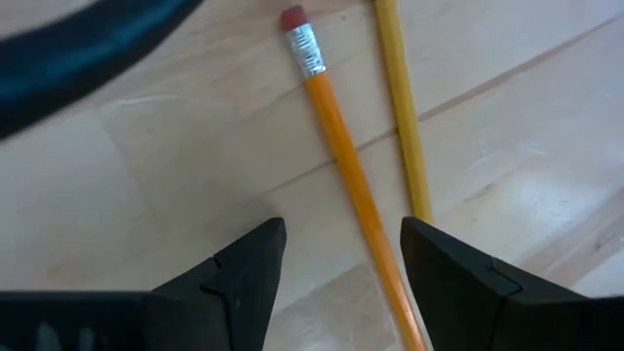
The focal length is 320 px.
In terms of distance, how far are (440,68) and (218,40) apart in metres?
0.07

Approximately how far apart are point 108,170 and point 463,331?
95 mm

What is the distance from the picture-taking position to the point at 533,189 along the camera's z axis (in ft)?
0.47

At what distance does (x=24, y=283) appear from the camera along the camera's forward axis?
8.3 cm

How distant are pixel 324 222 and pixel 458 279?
0.157ft

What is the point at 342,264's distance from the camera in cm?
11.5

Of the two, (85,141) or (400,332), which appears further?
(400,332)

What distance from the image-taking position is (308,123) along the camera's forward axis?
96 millimetres

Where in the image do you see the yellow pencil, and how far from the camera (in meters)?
(403, 107), 0.106 meters

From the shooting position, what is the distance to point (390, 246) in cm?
12.1

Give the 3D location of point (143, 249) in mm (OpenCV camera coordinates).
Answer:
(-49, 20, 91)

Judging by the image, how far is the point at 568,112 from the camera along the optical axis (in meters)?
0.14

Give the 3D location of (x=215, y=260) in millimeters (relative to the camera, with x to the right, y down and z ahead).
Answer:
(-23, 19, 73)

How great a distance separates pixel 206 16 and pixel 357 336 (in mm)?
125

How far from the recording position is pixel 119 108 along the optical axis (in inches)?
3.08

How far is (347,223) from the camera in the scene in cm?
11.1

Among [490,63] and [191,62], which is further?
[490,63]

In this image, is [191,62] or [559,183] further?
[559,183]

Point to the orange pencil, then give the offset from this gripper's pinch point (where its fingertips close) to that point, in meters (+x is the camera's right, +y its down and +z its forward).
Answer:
[341, 161], offset (-0.001, -0.025, -0.009)
